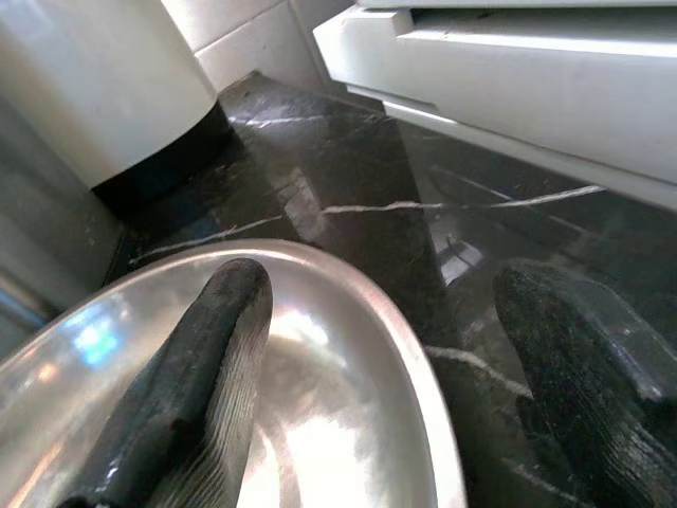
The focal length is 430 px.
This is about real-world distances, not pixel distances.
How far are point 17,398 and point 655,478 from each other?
0.209 meters

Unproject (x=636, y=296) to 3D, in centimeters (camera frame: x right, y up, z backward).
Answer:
(9.3, -1.6, -13.0)

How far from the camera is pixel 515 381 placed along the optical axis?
0.409ft

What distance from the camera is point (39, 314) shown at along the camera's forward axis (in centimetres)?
20.5

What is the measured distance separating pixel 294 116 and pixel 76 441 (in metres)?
0.259

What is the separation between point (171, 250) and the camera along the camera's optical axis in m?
0.260

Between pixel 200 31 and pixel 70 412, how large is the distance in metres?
0.406

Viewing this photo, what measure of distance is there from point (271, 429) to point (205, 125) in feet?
0.879

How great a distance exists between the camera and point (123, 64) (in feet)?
0.916

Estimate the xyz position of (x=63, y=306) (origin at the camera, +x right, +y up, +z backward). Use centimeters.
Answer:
(-13.9, -3.0, -21.2)

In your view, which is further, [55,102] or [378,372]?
[55,102]

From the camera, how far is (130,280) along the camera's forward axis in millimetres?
183

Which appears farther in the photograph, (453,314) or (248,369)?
(453,314)

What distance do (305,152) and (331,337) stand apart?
6.76 inches

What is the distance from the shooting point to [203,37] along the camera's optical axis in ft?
1.478

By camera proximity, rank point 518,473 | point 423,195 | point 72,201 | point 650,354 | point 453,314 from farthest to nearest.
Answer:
point 72,201
point 423,195
point 453,314
point 518,473
point 650,354

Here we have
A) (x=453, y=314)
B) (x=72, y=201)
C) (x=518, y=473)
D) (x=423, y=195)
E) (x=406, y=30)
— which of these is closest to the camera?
(x=518, y=473)

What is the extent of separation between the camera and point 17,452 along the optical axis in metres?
0.164

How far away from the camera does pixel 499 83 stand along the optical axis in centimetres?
23.2

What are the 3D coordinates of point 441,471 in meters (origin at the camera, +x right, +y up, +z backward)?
(0.020, -0.044, -0.083)

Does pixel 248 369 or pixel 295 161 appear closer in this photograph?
pixel 248 369

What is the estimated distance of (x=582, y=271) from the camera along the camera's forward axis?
144 mm

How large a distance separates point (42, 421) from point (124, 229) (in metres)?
0.147
